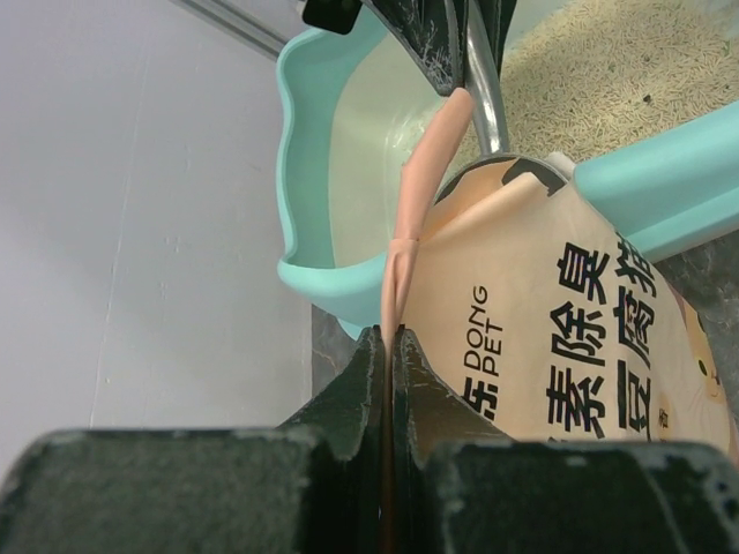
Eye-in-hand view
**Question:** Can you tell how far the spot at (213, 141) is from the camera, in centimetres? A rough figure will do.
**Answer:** 66cm

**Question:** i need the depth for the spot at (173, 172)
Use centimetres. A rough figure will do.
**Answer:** 61cm

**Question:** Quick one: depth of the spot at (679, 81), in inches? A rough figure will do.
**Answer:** 14in

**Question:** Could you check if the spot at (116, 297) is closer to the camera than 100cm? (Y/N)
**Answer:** Y

